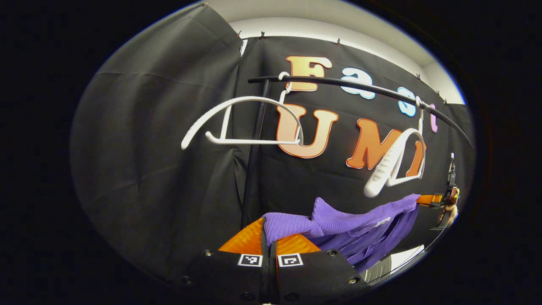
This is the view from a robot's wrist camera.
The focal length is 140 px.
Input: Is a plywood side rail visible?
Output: No.
